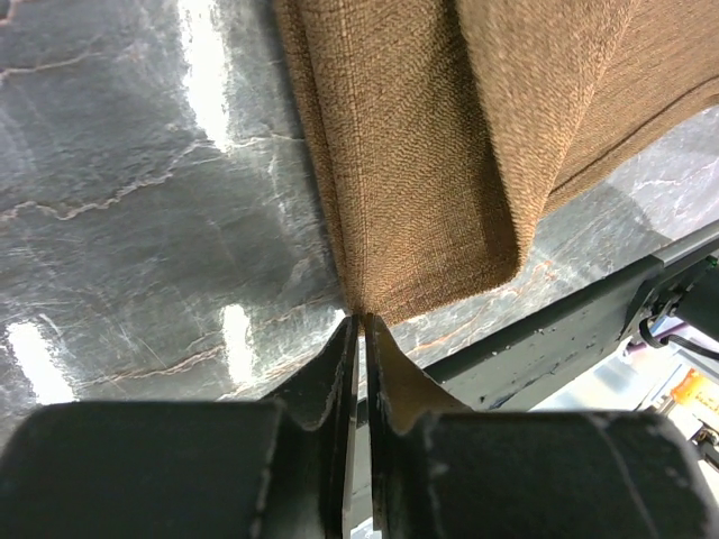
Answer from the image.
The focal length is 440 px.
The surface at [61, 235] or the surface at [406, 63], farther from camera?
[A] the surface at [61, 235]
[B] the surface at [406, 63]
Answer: B
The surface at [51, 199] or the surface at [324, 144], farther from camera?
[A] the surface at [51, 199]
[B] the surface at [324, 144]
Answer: B
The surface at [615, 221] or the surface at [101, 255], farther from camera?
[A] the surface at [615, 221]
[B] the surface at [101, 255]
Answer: A
